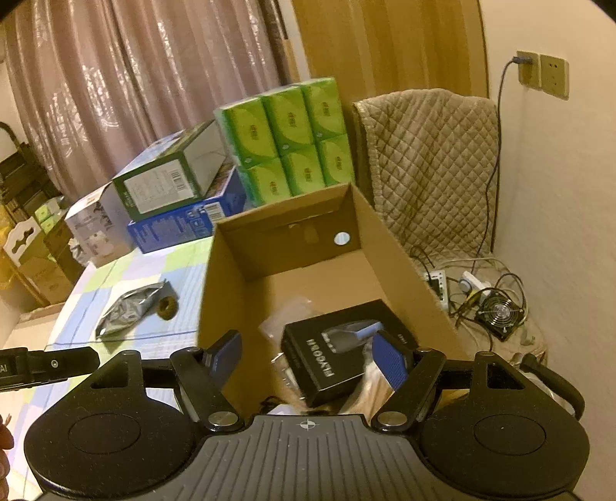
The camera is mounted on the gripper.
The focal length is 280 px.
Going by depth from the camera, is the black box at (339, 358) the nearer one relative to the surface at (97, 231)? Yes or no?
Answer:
Yes
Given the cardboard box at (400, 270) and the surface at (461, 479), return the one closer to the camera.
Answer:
The surface at (461, 479)
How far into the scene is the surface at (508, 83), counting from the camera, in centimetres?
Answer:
47.9cm
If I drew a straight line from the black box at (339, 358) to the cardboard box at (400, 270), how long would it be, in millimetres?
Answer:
113mm
